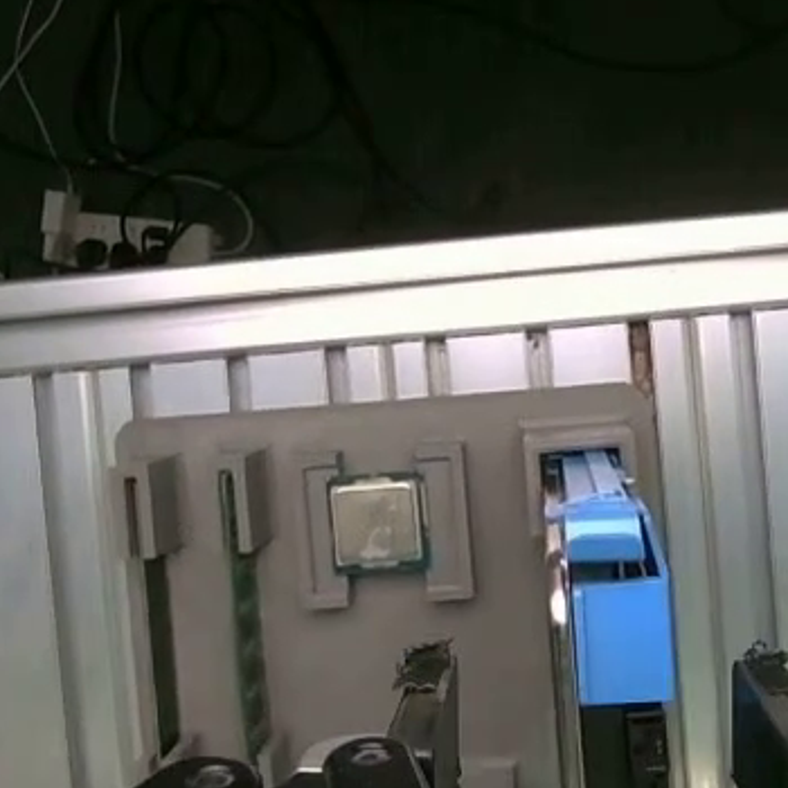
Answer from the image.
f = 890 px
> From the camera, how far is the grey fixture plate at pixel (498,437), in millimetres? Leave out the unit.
341
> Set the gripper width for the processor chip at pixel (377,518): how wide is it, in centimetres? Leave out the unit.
3.5
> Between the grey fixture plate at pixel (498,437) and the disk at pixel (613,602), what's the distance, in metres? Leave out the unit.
0.155
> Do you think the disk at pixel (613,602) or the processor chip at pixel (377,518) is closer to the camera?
disk
